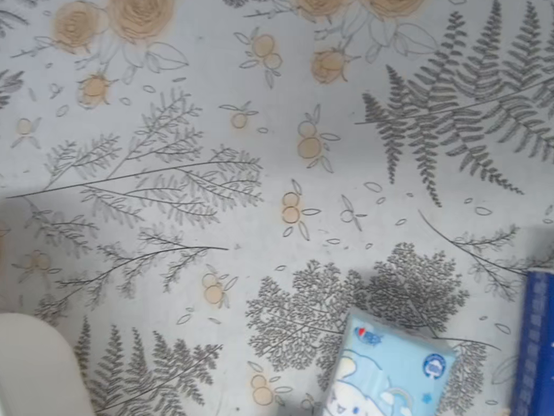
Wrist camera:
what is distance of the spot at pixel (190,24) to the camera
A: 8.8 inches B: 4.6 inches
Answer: A
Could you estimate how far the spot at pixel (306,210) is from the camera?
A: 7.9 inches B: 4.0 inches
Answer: A
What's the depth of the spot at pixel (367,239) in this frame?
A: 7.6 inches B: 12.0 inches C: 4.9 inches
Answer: A
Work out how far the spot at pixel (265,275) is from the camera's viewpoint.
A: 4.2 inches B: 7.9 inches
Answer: B
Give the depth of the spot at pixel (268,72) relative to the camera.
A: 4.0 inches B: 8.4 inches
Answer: B
